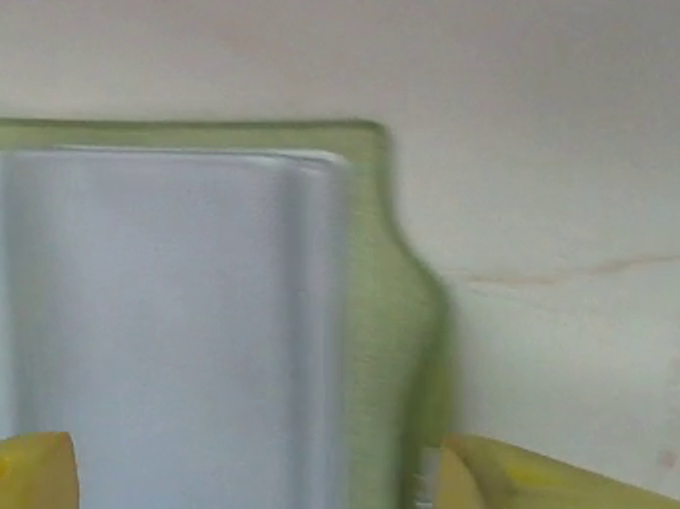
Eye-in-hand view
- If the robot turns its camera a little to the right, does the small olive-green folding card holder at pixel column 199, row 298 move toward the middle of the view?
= no
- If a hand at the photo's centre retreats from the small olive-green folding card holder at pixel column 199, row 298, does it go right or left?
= right
